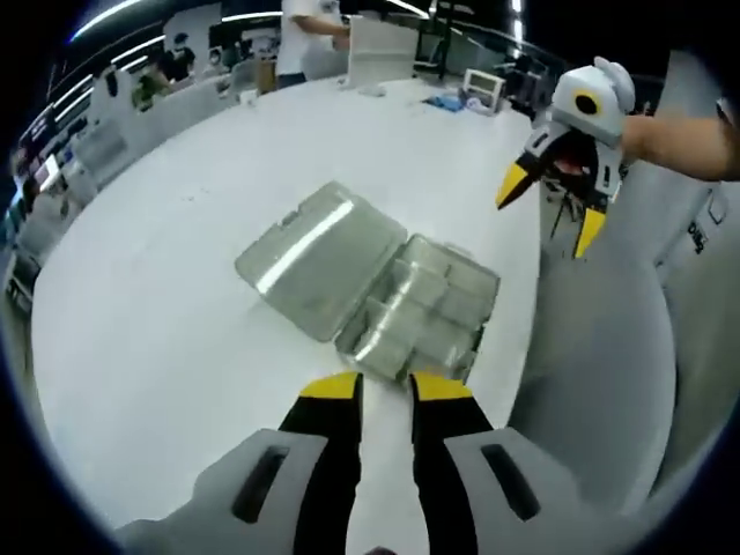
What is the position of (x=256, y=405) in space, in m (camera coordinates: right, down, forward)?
(-0.123, 0.134, 0.192)

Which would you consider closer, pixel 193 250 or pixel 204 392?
pixel 204 392

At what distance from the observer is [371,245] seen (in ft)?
0.909

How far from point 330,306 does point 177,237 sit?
31.4 centimetres

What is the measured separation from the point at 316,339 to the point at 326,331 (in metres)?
0.013

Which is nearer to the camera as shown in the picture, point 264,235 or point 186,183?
point 264,235

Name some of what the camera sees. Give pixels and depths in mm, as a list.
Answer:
- open lid [319,248]: 255 mm

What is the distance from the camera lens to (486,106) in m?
0.951

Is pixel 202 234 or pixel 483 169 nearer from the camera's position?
pixel 202 234

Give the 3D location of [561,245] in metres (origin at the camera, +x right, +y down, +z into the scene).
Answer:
(0.312, -0.041, 0.340)

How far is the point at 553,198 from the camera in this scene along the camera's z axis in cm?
190.8

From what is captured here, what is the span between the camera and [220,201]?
0.363m

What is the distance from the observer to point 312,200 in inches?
10.67

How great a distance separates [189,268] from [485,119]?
114.5 centimetres

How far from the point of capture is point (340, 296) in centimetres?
23.7

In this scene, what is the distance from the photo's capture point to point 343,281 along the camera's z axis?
9.72 inches

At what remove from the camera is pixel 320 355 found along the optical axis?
23.6cm

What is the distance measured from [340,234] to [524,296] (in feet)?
0.872
